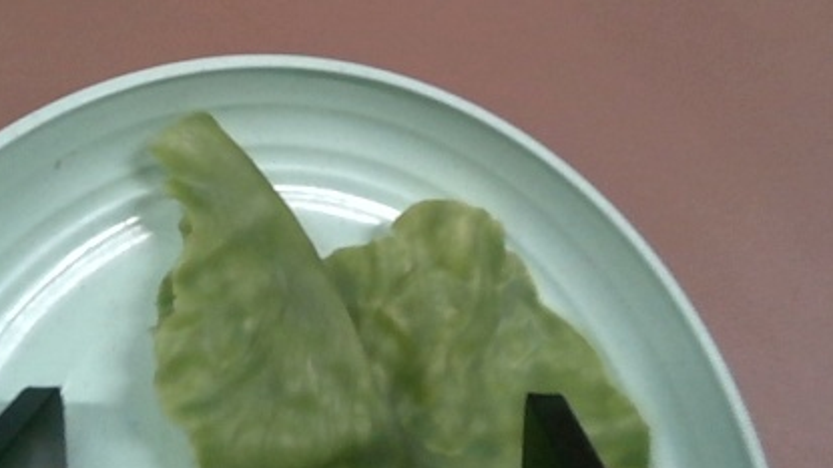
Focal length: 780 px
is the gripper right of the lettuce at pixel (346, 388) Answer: No.
